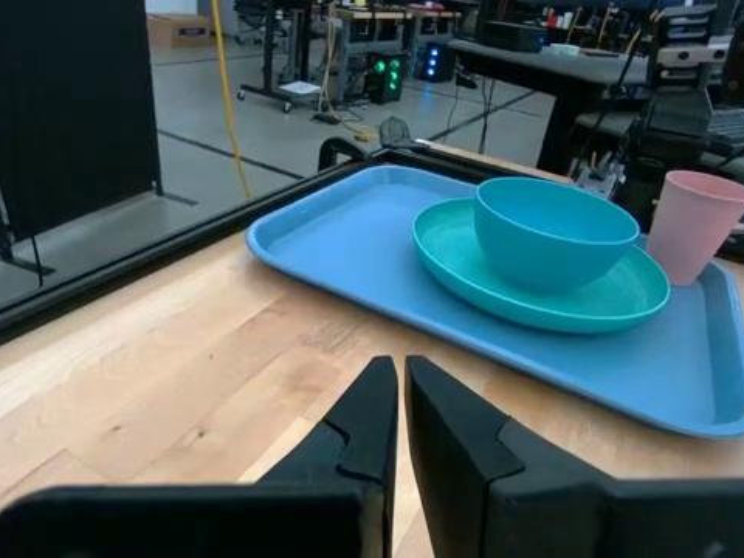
(1) After a top-bottom mirror of this image, would the teal bowl seen at x=552, y=241 sit in the left or right half?
Solution: right
(2) Gust hitting the turquoise plate seen at x=625, y=296 on its outward-facing side: would it move left or right in the photo?
Solution: left
(3) Would cropping away the left half of the photo leave the part of the turquoise plate seen at x=625, y=296 in it?
Solution: yes
